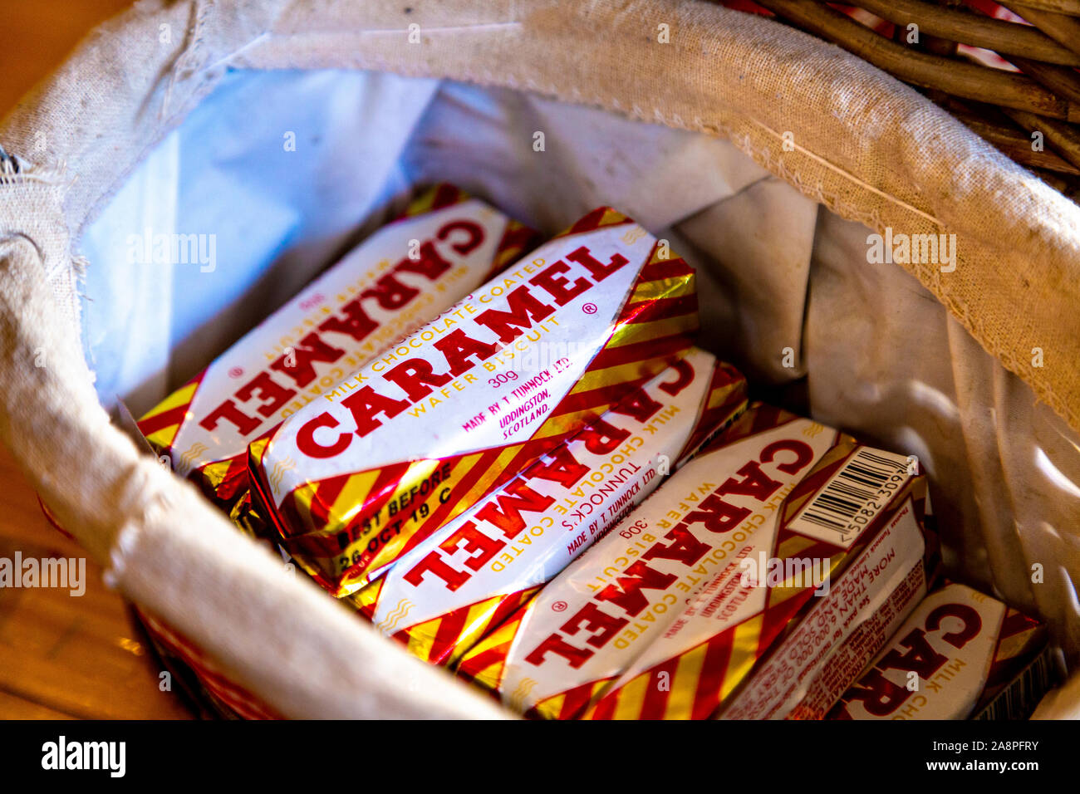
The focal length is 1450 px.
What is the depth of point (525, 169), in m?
0.372
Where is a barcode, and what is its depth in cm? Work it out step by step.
Location: (851, 495)
Edge pixels: (806, 532), (900, 455)
Size in the image = sqrt((900 - 806)^2 + (532 - 455)^2) = 122 px
Real size: about 2.5 cm
Distance = focal length * real size / size in the image = 1450 * 2.5 / 122 = 29.7 cm
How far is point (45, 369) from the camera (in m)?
0.258
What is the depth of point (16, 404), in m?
0.256
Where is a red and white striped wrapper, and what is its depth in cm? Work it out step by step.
Location: (669, 574)
Edge pixels: (519, 710), (853, 441)
Size in the image = sqrt((853 - 519)^2 + (710 - 441)^2) = 429 px
Real size: about 8.4 cm
Distance = focal length * real size / size in the image = 1450 * 8.4 / 429 = 28.4 cm
